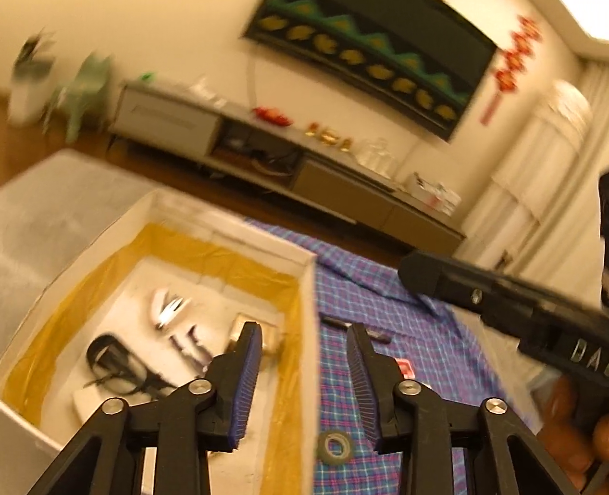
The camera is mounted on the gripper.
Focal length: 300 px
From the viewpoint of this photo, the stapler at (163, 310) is 0.3 meters away.
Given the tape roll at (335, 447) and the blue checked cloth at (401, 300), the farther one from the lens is the blue checked cloth.
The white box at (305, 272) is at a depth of 0.4 meters.
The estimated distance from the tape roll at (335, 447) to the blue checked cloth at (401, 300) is 0.4 meters.
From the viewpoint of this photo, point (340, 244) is 1.7 meters away.
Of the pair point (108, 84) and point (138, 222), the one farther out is point (108, 84).
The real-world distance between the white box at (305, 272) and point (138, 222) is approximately 0.2 meters.
